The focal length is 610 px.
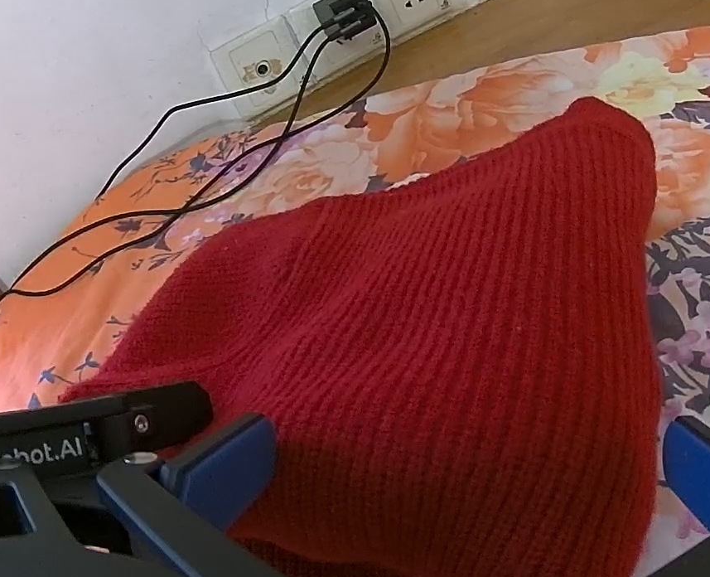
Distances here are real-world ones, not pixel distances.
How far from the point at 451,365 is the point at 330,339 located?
0.161 ft

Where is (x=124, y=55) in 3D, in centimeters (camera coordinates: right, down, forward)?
(-24.9, -23.7, 58.6)

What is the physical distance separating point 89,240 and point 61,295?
0.07 metres

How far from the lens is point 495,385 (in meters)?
0.16

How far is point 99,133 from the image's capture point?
61.2cm

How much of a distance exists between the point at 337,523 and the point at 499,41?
54.8 cm

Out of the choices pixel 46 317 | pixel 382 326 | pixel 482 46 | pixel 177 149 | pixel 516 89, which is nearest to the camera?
pixel 382 326

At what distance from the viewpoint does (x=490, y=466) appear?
0.484 ft

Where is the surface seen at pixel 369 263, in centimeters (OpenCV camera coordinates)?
(0.6, -1.0, 24.5)

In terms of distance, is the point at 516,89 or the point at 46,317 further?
the point at 46,317

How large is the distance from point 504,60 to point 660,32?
15.0 centimetres

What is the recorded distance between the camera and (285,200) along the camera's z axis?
49.9 cm

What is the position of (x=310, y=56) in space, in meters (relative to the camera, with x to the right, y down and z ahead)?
(-0.056, -0.254, 0.654)

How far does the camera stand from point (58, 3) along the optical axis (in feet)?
1.74

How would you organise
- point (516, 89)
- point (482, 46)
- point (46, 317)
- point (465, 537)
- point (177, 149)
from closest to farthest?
1. point (465, 537)
2. point (516, 89)
3. point (46, 317)
4. point (482, 46)
5. point (177, 149)

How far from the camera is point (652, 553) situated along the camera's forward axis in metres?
0.18

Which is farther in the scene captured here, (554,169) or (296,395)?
(554,169)

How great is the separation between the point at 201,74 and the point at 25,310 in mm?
304

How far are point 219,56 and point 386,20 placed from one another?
19.4 centimetres

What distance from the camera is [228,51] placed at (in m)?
0.62

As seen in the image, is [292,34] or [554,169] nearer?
[554,169]

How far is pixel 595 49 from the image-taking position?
46.2cm

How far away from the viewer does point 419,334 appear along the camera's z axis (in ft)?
0.62
